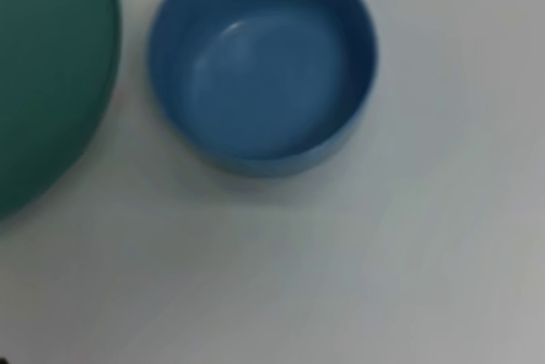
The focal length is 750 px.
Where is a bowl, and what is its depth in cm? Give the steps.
Position in the image: (264, 44)
Edge pixels: (158, 10), (363, 105)
Span in the image = sqrt((363 - 158)**2 + (105 - 10)**2) = 226 px
Real span ~ 11.7 cm
Distance = focal length * real span / span in the image = 750 * 11.7 / 226 = 38.8 cm
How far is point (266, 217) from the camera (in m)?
0.404
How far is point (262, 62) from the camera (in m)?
0.419
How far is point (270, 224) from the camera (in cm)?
40.3
